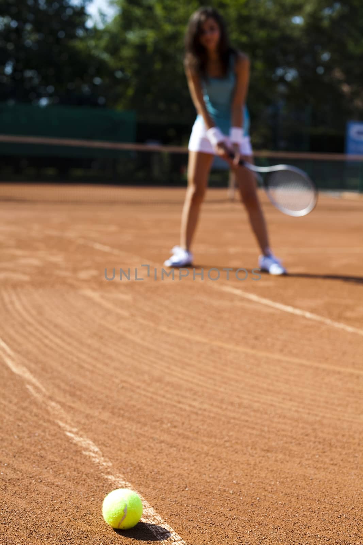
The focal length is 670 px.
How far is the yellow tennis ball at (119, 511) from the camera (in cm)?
187.9
